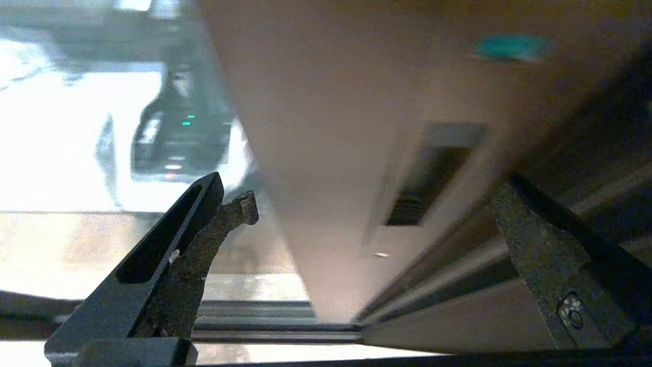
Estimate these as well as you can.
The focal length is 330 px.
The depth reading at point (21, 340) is 0.95 m.
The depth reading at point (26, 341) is 0.97 m.
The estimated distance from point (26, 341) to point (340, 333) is 0.92 m.
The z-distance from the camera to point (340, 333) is 1.02 m.
